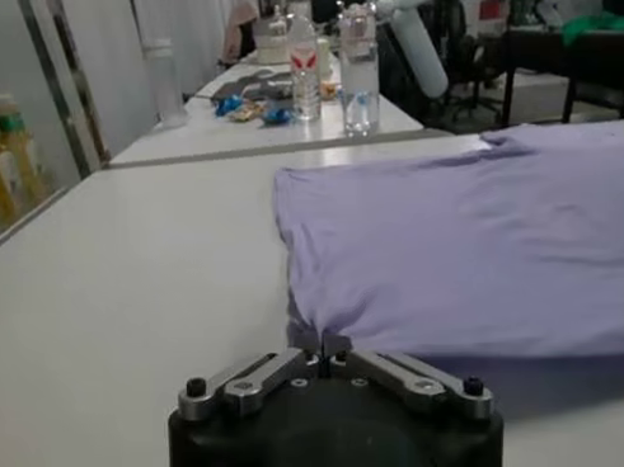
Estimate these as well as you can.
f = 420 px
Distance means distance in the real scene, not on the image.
As the crow flies, the spot at pixel <219, 223> to the spot at pixel <271, 289> is 6.3 in.
As the crow flies, the spot at pixel <239, 348> to the spot at pixel <611, 123> is 27.9 in.
As the crow flies, the spot at pixel <149, 19> to the spot at pixel <479, 92> is 115.5 in.
The spot at pixel <611, 123> is farther from the camera than the spot at pixel <219, 223> by 7.8 in.
The camera is separated from the spot at pixel <299, 311> by 12.0 in.
The camera's distance to the spot at pixel <149, 19> is greater than its distance to the spot at pixel <271, 289> by 102.2 in.
From the camera's viewpoint, the farther of the spot at pixel <479, 92> and the spot at pixel <239, 348> is the spot at pixel <479, 92>.
